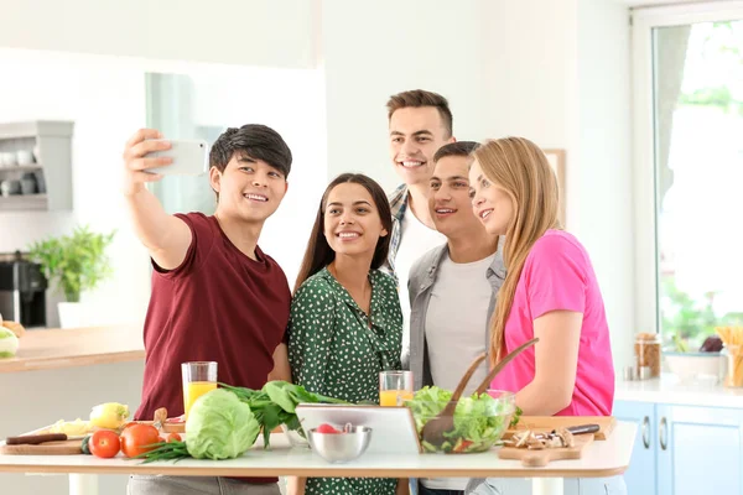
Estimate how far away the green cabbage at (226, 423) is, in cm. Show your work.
Edges: (184, 426), (259, 425)
Real size ≈ 15.5 cm
Size in pixels = sqrt((259 - 184)^2 + (426 - 425)^2) = 75 px
Focal length ≈ 1140 px
Distance from the camera = focal length * real size / size in pixels = 1140 * 15.5 / 75 = 235.6 cm
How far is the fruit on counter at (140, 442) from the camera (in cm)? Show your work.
Edges: (120, 440), (160, 440)
Real size ≈ 8.4 cm
Size in pixels = 160 - 120 = 40 px
Distance from the camera = focal length * real size / size in pixels = 1140 * 8.4 / 40 = 239.4 cm
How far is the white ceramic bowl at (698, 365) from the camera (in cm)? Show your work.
Edges: (664, 363), (725, 364)
Real size ≈ 27.1 cm
Size in pixels = sqrt((725 - 664)^2 + (364 - 363)^2) = 61 px
Distance from the camera = focal length * real size / size in pixels = 1140 * 27.1 / 61 = 506.5 cm
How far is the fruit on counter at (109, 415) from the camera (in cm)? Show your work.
Edges: (89, 415), (129, 415)
Real size ≈ 9.1 cm
Size in pixels = 129 - 89 = 40 px
Distance from the camera = focal length * real size / size in pixels = 1140 * 9.1 / 40 = 259.4 cm
